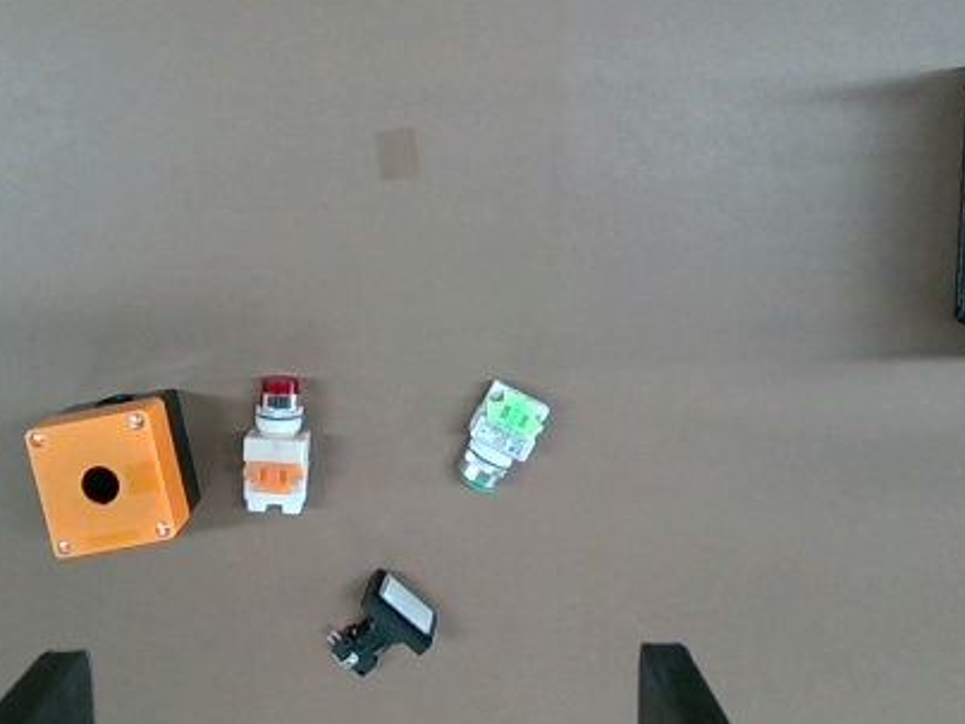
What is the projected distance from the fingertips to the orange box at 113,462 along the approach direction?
approx. 35.0cm
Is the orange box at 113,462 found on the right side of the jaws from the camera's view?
nope
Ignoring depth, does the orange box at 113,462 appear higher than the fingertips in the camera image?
yep
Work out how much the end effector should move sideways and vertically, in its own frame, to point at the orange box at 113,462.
16.8cm left, then 4.9cm down
